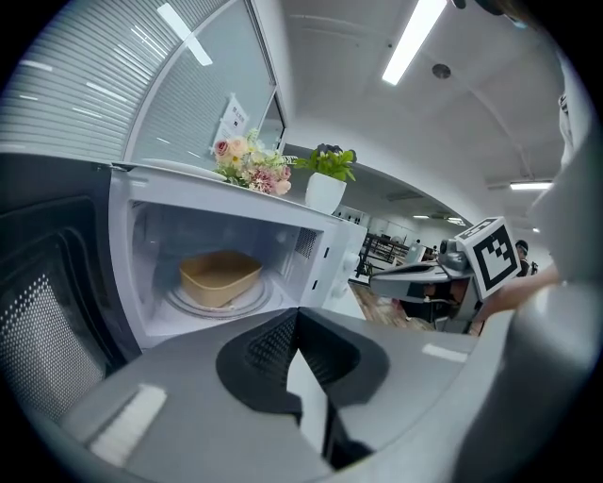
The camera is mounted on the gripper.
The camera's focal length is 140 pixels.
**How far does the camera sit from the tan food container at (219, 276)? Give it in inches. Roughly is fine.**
Estimated at 11 in.

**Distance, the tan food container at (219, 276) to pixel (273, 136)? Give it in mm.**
I get 2265 mm.

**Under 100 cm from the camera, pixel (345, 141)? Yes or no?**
no

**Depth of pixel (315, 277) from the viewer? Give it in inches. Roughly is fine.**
Maybe 12 in.

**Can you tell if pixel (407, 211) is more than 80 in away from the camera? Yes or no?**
yes

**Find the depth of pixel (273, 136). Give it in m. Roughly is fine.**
Approximately 1.85 m.

